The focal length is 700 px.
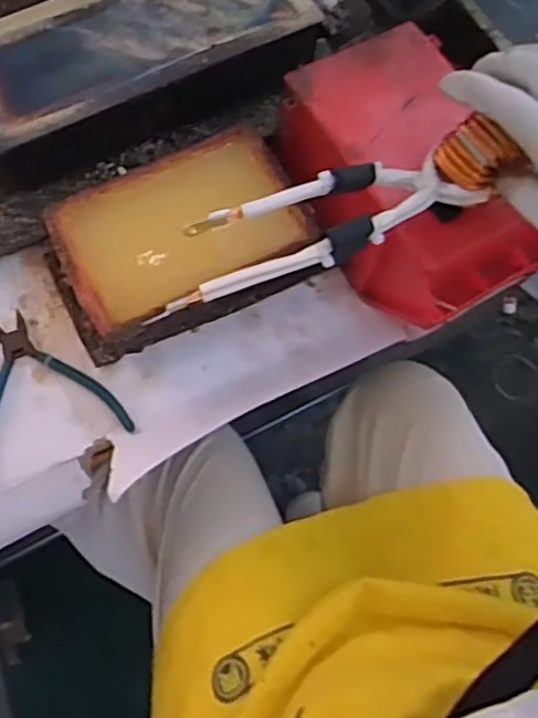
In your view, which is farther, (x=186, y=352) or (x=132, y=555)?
(x=132, y=555)

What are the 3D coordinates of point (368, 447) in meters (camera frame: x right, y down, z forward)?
(0.087, 0.075, 0.668)

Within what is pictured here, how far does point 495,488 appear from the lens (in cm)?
62.8

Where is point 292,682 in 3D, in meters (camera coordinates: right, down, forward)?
(0.012, 0.220, 0.536)

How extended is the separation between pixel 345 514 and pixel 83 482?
219 millimetres

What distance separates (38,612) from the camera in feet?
4.109

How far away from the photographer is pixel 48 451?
0.572 meters

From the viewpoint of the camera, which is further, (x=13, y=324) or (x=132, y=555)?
(x=132, y=555)

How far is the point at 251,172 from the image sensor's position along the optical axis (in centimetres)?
59.2

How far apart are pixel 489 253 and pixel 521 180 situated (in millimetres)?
104

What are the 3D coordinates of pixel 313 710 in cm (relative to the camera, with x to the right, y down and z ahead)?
(2.5, 22.1, 49.9)

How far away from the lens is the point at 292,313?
0.622 meters

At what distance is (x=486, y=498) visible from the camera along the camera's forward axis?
61.8cm

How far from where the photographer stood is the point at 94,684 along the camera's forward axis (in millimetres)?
1268

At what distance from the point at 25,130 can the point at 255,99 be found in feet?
0.794

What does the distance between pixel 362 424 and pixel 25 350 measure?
0.312m

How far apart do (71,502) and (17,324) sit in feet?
0.512

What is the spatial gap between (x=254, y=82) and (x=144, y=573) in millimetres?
509

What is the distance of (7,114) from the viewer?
1.861 feet

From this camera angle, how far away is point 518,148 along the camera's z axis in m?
0.438
